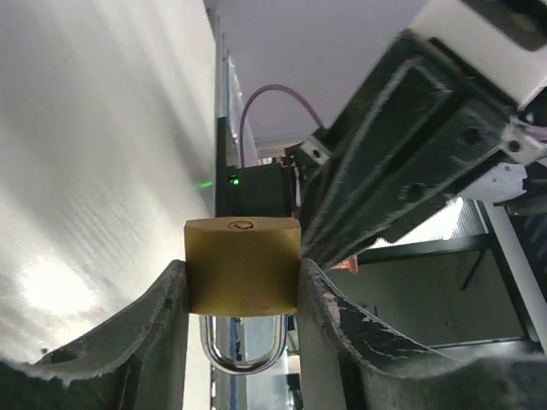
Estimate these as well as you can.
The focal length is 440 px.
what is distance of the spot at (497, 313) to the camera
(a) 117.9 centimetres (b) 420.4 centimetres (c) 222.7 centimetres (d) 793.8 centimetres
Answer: (b)
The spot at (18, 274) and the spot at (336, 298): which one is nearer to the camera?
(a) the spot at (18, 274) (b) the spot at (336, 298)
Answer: (b)
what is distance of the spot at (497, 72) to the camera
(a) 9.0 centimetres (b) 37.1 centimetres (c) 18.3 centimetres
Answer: (c)
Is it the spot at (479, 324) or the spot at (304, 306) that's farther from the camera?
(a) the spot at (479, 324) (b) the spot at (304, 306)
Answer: (a)
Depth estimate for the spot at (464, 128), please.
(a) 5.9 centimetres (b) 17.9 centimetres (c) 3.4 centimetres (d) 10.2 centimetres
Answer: (b)
